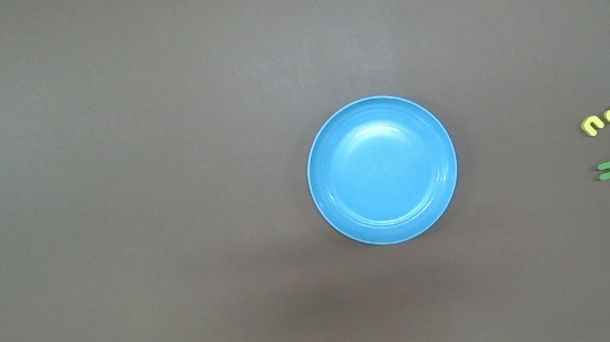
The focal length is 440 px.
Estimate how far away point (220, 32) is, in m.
0.582
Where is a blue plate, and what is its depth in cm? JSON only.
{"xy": [382, 171], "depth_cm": 59.9}
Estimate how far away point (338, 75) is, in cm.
59.0
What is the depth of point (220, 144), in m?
0.600
